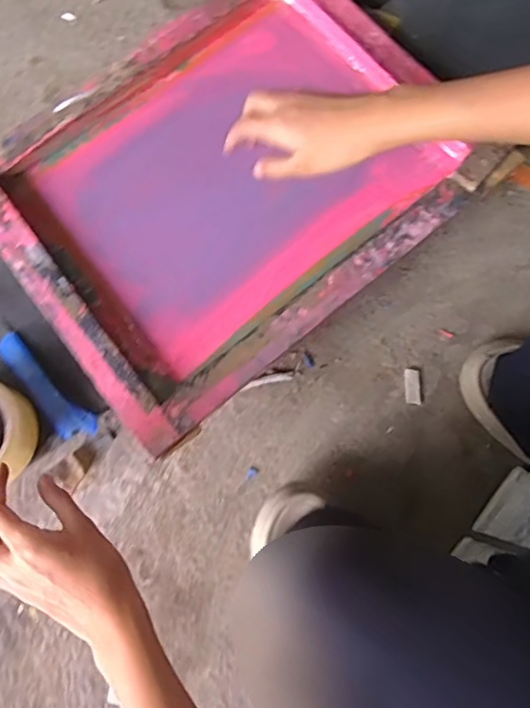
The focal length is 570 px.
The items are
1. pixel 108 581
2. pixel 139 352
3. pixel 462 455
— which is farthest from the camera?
pixel 462 455

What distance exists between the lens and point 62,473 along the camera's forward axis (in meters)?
0.585

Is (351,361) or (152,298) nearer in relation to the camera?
(152,298)

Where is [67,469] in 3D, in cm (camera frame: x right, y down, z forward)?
(-20.4, 11.7, 58.6)

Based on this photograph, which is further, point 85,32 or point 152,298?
point 85,32

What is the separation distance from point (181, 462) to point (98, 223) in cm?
26.4

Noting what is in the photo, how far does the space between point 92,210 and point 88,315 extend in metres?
0.120

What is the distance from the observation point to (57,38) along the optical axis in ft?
2.213

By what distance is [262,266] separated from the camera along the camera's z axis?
23.98 inches

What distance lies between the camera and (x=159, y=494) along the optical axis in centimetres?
60.2

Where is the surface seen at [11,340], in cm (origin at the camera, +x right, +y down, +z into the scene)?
(-25.4, -1.3, 55.1)

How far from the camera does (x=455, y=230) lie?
67.1 centimetres

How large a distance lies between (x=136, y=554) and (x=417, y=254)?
17.44 inches

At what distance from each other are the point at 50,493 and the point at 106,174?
332 millimetres

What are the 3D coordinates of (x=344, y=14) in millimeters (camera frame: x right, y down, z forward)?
(87, -370, 601)

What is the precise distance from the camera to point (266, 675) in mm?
578

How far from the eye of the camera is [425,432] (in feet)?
2.078

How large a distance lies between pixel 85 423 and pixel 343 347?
0.933ft

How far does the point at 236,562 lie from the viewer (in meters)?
0.598

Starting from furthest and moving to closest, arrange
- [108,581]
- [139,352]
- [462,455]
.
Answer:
1. [462,455]
2. [139,352]
3. [108,581]

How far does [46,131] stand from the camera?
57.1cm

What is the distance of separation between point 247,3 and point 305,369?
41.1 cm
